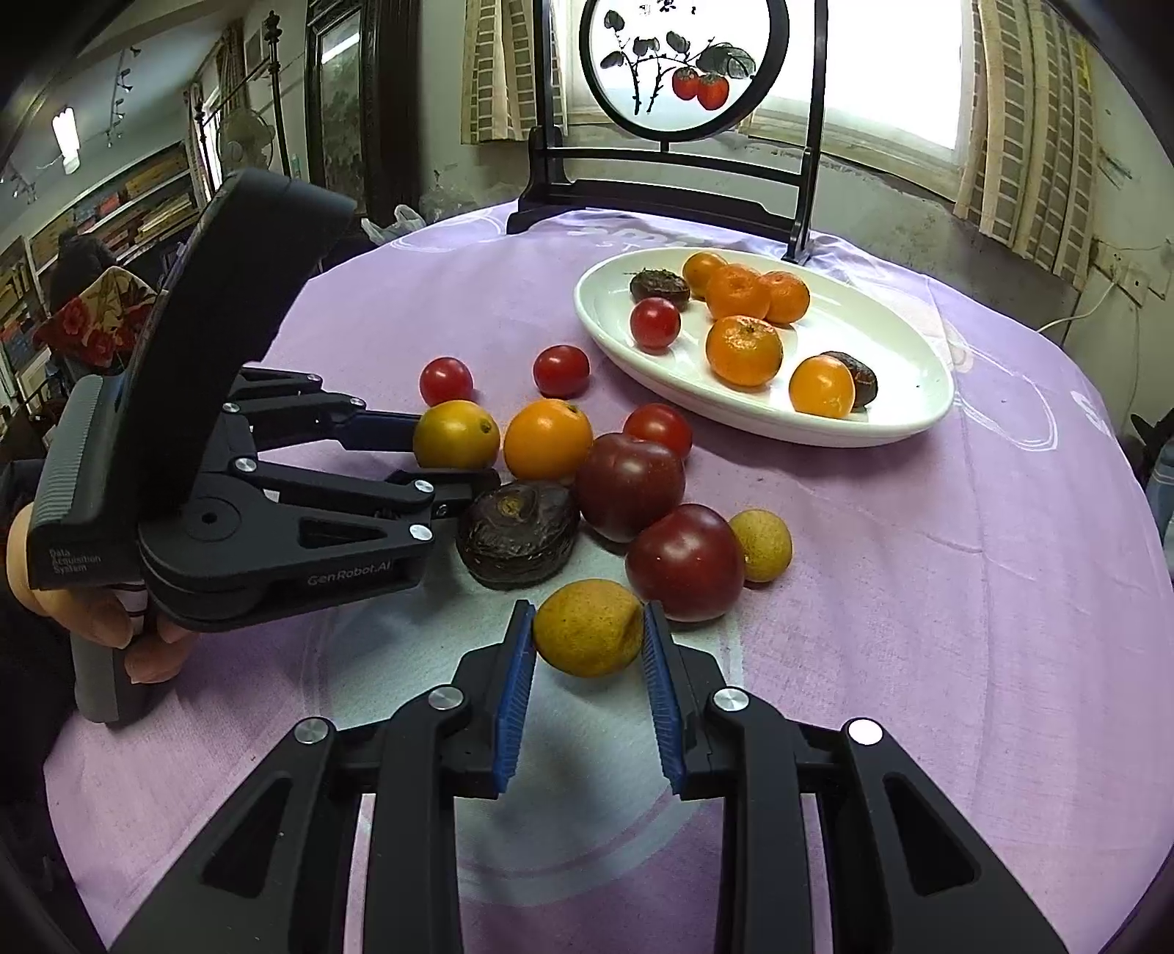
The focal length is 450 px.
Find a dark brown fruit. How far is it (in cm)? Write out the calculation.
Position in the image: (515, 538)
Edge pixels: (461, 558), (577, 510)
Span in the image = sqrt((577 - 461)^2 + (558 - 510)^2) = 126 px
Real span ≈ 4.5 cm
Depth = focal length * real span / span in the image = 450 * 4.5 / 126 = 16.1 cm
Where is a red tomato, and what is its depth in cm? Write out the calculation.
Position in the image: (560, 369)
Edge pixels: (533, 371), (589, 371)
Span in the image = 589 - 533 = 56 px
Real span ≈ 3.0 cm
Depth = focal length * real span / span in the image = 450 * 3.0 / 56 = 24.1 cm
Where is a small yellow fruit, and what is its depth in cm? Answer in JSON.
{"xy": [588, 627], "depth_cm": 10.5}
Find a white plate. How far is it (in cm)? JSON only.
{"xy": [915, 395], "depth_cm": 23.2}
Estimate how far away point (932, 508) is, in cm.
18.4
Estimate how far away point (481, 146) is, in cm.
110.4
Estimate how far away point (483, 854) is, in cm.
9.9
